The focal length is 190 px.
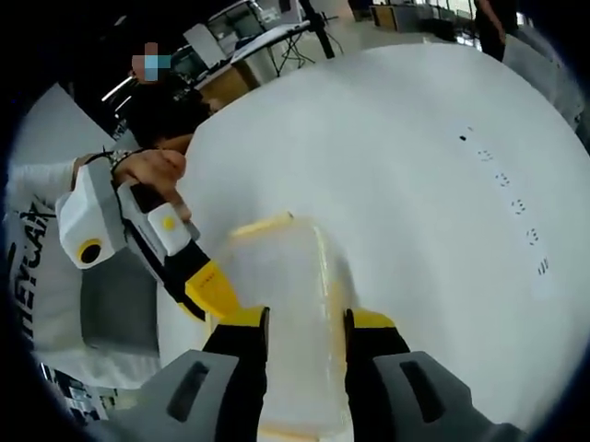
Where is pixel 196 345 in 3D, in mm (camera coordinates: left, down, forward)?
(157, 180, 216)

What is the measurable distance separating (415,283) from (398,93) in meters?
0.336

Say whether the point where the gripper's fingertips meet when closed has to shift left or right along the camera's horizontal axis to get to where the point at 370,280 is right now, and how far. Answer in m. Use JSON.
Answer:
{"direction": "right", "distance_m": 0.055}

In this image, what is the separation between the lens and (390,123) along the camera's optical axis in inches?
9.90

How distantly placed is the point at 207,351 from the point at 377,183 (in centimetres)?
22.9

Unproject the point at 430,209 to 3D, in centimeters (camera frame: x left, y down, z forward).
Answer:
(-14.0, -1.6, 18.2)

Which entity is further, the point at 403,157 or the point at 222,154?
the point at 222,154

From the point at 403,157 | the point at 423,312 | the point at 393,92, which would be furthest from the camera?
the point at 393,92

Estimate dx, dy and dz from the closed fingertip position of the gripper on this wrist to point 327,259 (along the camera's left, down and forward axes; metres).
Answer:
(-0.015, -0.018, 0.078)

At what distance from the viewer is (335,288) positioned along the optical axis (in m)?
0.189

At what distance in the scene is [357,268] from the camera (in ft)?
0.622

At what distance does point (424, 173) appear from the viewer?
200 millimetres

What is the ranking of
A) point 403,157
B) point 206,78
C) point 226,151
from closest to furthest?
point 403,157, point 226,151, point 206,78

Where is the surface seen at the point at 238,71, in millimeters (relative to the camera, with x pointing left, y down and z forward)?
(603, -1430, 1337)

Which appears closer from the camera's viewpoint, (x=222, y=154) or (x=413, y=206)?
(x=413, y=206)

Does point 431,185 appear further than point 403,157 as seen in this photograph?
No

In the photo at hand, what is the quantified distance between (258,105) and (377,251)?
467 millimetres

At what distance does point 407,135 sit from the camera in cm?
23.2

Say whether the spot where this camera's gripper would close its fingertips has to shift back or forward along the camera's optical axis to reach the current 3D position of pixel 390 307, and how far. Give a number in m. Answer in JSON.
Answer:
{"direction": "forward", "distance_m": 0.033}

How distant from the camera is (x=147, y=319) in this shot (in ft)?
0.811

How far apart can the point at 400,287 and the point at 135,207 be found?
0.765 feet

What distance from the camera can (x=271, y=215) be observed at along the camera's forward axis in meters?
0.260

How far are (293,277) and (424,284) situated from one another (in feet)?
0.454

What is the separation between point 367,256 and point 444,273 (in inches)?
3.36

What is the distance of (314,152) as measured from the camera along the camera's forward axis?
279 millimetres

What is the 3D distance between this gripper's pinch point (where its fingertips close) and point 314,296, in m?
0.068

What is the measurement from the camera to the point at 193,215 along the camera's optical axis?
0.337 meters
